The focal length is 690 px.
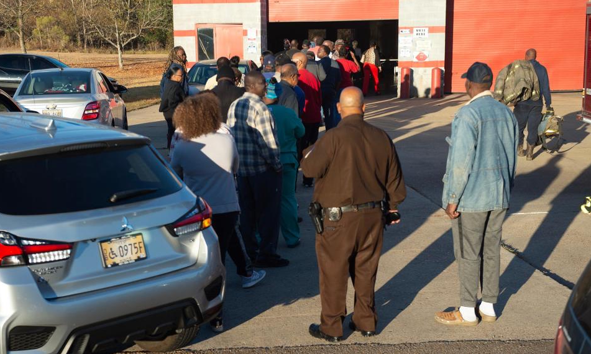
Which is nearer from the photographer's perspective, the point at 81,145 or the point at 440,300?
the point at 81,145

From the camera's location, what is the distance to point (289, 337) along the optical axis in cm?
519

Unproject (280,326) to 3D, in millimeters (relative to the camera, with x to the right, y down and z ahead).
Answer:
(-117, 1167, 5410)

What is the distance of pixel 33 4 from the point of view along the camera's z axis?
36029 millimetres

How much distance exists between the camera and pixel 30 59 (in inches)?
896

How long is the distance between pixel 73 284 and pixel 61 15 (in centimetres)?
5237

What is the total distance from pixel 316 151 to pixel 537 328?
2210 millimetres

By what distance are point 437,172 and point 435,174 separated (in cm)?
17

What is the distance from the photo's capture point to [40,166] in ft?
13.7

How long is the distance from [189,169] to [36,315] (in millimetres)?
1946

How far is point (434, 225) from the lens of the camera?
8352 mm

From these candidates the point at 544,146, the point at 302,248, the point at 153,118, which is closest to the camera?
the point at 302,248

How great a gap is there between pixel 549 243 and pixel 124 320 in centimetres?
509

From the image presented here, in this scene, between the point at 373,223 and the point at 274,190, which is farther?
the point at 274,190

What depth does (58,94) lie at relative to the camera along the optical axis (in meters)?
12.6

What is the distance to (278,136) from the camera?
7039 mm

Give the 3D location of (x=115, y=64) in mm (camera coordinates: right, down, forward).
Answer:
(-11200, -7009, 43061)

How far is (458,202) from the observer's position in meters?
5.13

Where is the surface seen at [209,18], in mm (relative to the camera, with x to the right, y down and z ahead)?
(-3092, -5660, 24798)

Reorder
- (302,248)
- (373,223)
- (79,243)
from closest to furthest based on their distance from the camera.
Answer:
(79,243) < (373,223) < (302,248)

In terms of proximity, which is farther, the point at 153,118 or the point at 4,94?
the point at 153,118

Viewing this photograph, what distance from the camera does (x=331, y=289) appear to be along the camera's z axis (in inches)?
195

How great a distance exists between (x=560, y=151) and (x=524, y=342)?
8969 millimetres
